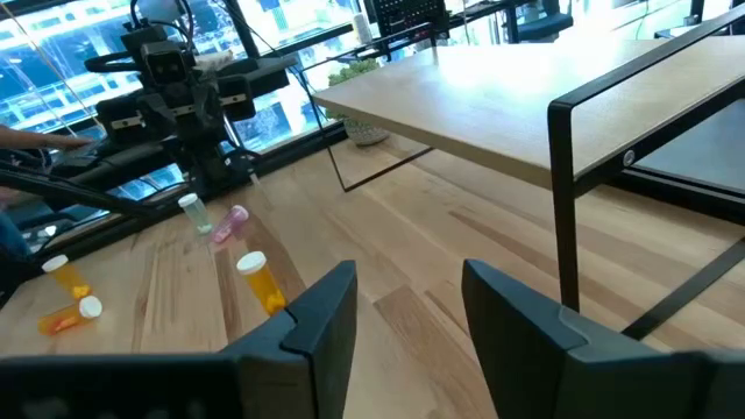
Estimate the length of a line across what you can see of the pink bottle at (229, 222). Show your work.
Actual size ≈ 6.5 cm
Edge pixels: (212, 240), (244, 208)
Size in the image = √((244 − 212)² + (240 − 208)²) = 45 px
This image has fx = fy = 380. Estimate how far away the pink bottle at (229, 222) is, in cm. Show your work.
Distance = focal length × actual size / size in the image = 380 × 6.5 / 45 = 54.9 cm
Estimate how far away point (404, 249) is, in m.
0.40
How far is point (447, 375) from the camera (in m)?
0.26
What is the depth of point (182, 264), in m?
0.51
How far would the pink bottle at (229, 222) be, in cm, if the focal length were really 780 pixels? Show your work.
Distance = focal length × actual size / size in the image = 780 × 6.5 / 45 = 112.7 cm
